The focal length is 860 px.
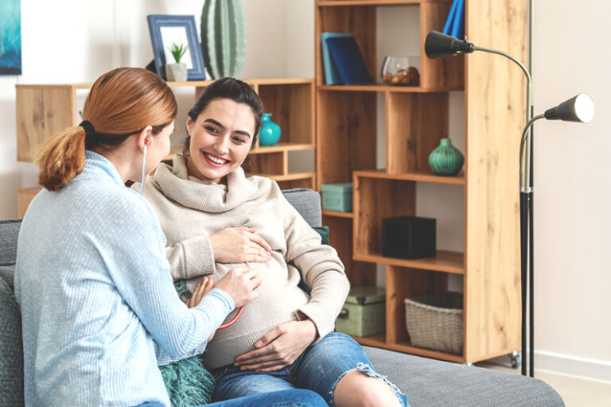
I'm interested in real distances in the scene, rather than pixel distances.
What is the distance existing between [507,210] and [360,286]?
0.96 meters

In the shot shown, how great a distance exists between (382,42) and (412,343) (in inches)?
59.1

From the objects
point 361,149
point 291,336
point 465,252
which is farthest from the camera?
point 361,149

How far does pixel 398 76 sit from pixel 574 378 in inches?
59.9

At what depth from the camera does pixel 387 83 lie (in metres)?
4.03

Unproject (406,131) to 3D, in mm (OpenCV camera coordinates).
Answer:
(468, -332, 3979)

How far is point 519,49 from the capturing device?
3.72 m

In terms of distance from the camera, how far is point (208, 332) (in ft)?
5.97

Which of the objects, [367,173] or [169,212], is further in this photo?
[367,173]

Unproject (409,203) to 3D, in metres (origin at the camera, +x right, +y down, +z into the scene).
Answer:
(0.51, 0.00, 4.28)

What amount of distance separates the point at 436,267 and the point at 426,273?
1.26 feet

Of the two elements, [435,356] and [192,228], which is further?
[435,356]

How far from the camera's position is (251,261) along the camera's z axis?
223 centimetres

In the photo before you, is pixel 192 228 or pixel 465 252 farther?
pixel 465 252

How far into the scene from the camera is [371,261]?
13.0 feet

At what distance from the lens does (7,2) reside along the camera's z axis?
11.1 ft

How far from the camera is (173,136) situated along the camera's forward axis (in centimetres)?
410

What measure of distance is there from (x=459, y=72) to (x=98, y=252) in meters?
2.60

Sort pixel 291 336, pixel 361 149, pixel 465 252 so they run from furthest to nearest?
1. pixel 361 149
2. pixel 465 252
3. pixel 291 336

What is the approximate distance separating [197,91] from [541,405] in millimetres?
2339

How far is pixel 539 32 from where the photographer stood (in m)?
3.75

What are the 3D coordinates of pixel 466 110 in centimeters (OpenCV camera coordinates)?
(66, -38, 354)

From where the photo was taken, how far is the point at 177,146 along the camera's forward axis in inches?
152
